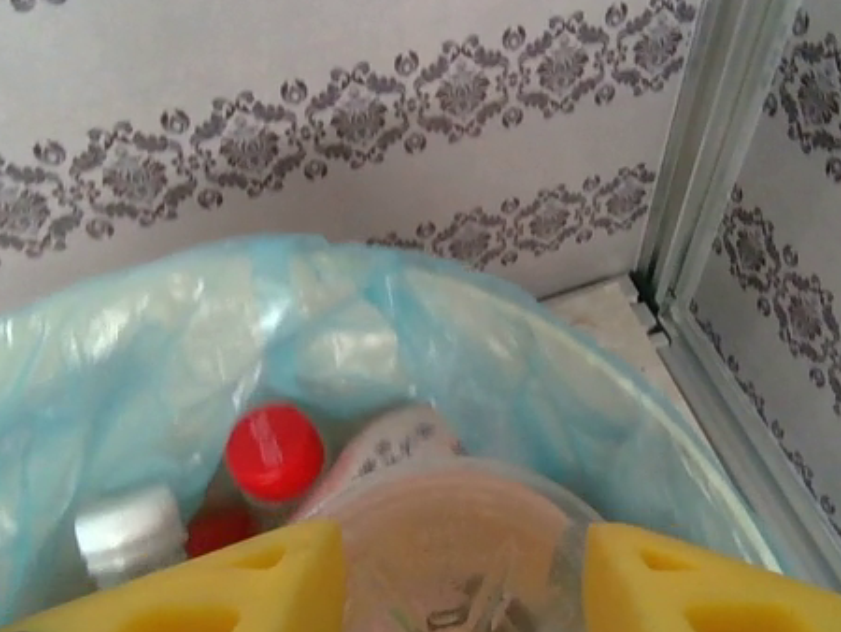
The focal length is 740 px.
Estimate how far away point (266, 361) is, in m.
0.232
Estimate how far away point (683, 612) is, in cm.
6.8
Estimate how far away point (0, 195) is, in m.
0.358
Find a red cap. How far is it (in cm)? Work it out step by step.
Pixel: (275, 451)
Opposite edges: (241, 491), (307, 417)
Size in the image = sqrt((307 - 241)^2 + (491 - 417)^2) = 99 px
Physical size: about 3.1 cm
Distance = focal length * physical size / size in the image = 740 * 3.1 / 99 = 23.2 cm
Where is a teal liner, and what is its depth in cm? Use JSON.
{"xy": [481, 367], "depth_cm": 22.0}
